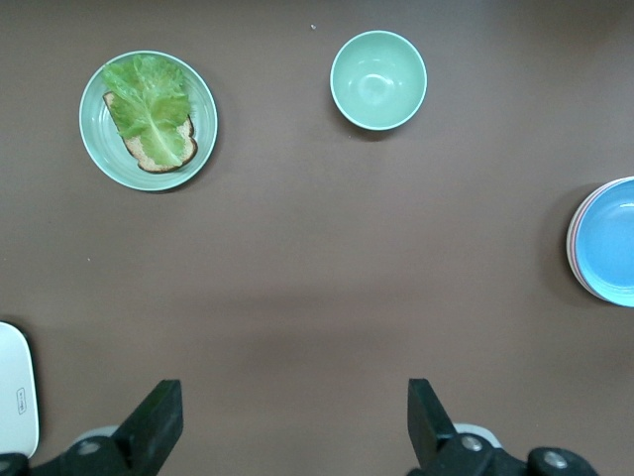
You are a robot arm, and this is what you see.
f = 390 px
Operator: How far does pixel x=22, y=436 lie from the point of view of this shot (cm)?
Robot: The depth is 57.9 cm.
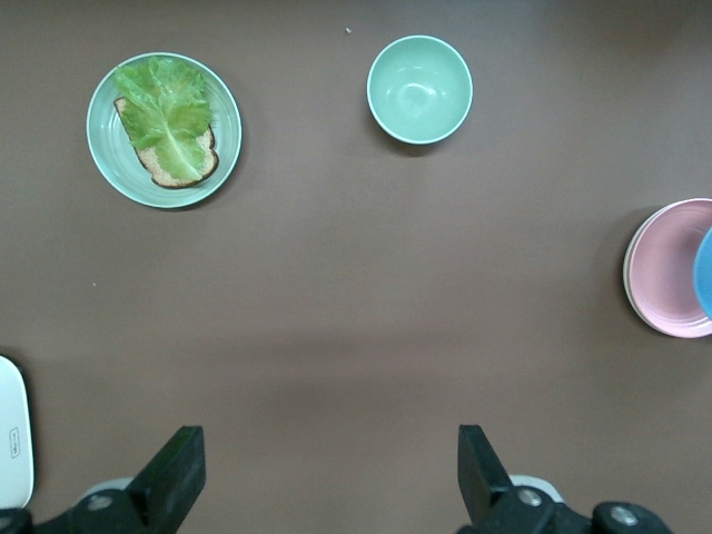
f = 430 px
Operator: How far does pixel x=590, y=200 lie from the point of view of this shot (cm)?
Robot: The depth is 61.5 cm.
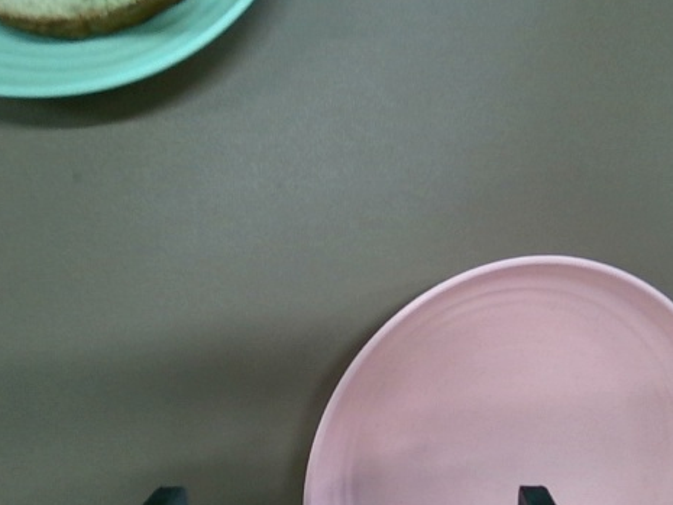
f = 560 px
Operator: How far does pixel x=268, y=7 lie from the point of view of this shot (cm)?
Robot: The depth is 23.7 cm.
